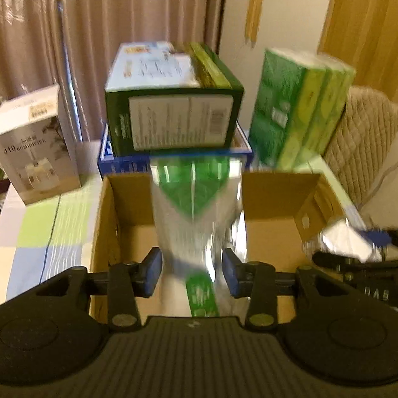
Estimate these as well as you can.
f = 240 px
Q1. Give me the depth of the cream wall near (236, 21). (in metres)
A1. Around 0.813 metres.

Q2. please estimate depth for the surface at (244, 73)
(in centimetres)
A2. Around 86.5 centimetres.

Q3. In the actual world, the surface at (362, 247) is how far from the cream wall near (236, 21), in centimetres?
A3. Around 103.5 centimetres.

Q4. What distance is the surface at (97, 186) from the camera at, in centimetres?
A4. Around 43.6 centimetres.

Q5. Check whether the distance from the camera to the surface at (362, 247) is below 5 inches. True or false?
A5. False.

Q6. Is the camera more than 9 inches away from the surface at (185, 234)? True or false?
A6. False.

